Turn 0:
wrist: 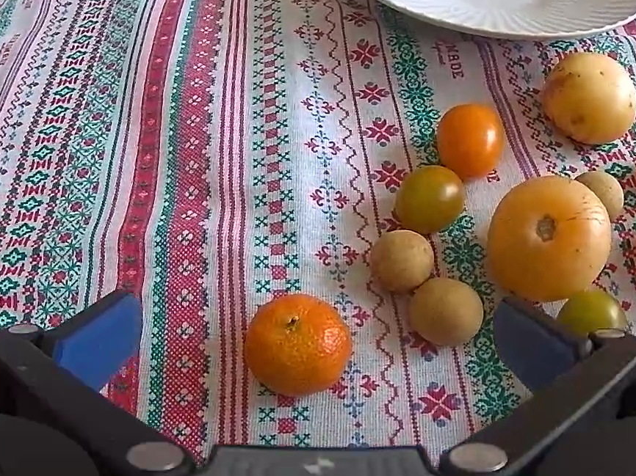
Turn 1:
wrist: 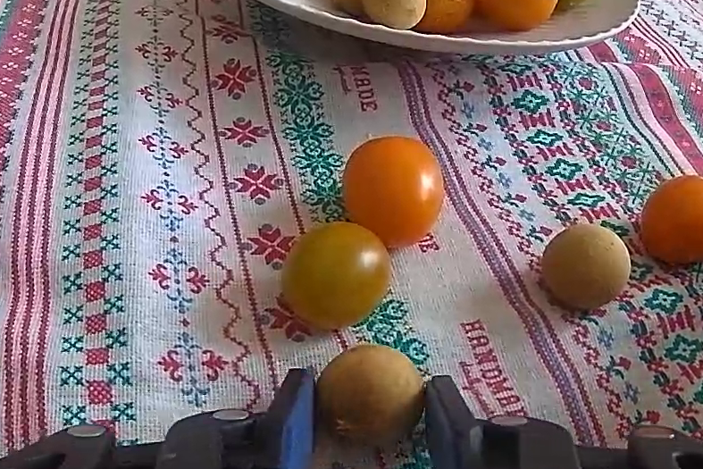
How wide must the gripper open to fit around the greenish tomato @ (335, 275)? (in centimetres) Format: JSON {"value_cm": 3.1}
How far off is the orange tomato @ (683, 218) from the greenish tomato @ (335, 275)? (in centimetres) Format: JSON {"value_cm": 12.2}
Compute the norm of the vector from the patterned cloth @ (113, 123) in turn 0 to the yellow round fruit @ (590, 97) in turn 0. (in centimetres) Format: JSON {"value_cm": 25.8}
